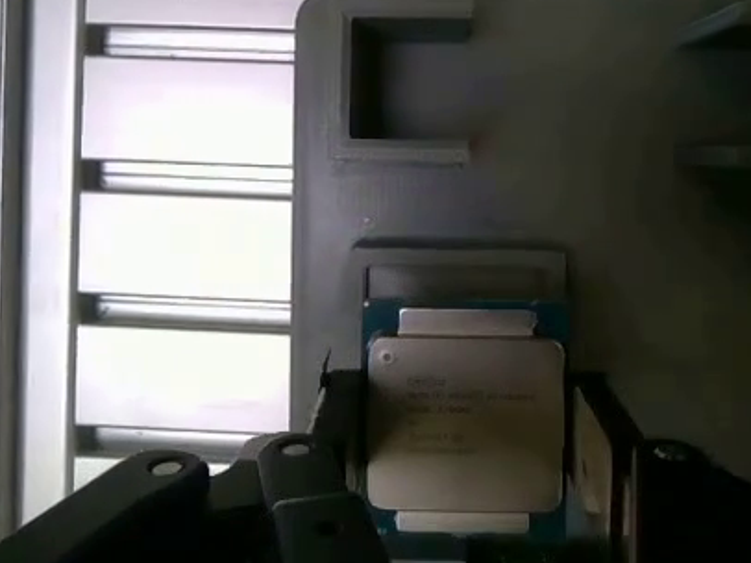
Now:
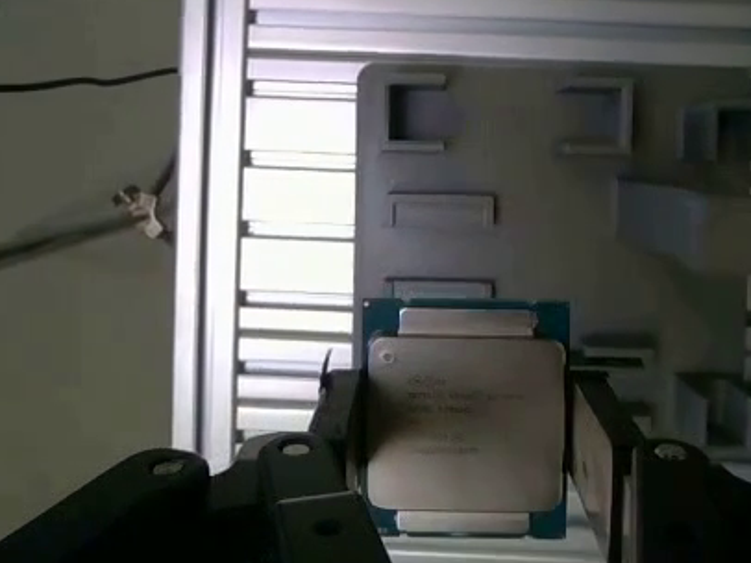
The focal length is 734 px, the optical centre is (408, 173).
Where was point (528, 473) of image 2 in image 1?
moved
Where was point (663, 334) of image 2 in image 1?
out of view
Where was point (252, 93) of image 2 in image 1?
[98, 47]
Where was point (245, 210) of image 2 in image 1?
[86, 266]
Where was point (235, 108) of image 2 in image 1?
[67, 69]
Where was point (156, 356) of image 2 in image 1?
hidden
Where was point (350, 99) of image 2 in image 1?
[279, 57]
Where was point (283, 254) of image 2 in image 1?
[159, 349]
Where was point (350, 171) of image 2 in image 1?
[281, 193]
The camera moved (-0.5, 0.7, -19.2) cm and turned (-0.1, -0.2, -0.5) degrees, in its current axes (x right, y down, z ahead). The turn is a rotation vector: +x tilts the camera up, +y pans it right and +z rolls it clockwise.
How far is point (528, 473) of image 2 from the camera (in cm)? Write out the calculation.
In image 1: it moved, so can't triangulate
Estimated depth ≈ 15.7 cm
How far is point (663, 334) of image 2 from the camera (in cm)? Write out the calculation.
In image 1: out of view, so can't triangulate
Estimated depth ≈ 40.4 cm
